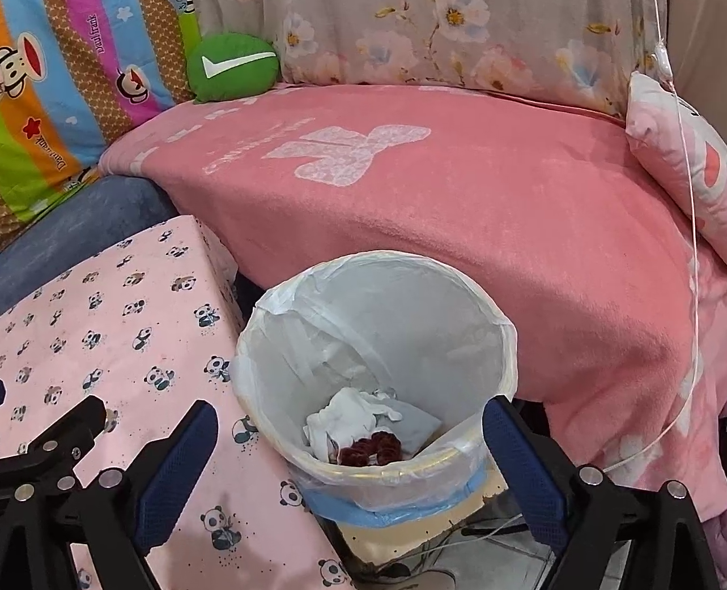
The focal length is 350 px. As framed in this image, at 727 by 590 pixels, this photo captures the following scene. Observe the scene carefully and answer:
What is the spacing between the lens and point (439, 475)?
23.2cm

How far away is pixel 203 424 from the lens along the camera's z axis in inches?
3.90

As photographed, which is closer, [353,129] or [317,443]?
[317,443]

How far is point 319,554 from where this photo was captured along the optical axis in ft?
0.608

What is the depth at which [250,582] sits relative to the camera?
166 mm

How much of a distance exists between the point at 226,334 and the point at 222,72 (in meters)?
1.128

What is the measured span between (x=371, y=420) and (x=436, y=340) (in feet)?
0.440

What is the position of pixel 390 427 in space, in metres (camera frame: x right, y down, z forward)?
(0.036, 0.172, 0.434)

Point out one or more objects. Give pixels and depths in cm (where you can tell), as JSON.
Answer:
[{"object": "green cushion", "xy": [229, 67], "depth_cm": 99.6}, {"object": "panda-print table", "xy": [122, 326], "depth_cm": 35.0}, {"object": "dark red scrap", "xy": [372, 448], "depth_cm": 40.1}, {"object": "pink blanket", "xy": [462, 224], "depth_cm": 37.4}, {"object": "thin white cord", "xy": [694, 232]}, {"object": "striped monkey-print quilt", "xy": [9, 73]}]

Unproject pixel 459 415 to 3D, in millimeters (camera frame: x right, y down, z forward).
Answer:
(118, 145, 400)

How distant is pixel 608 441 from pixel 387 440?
0.280 meters

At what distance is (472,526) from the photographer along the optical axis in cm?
72.3

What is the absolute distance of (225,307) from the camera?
15.27 inches

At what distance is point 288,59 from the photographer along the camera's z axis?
40.13 inches

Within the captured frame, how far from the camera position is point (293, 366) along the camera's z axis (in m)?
0.375

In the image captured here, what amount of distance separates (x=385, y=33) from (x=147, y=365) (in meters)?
1.002

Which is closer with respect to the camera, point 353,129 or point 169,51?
point 353,129

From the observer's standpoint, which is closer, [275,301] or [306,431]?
[275,301]
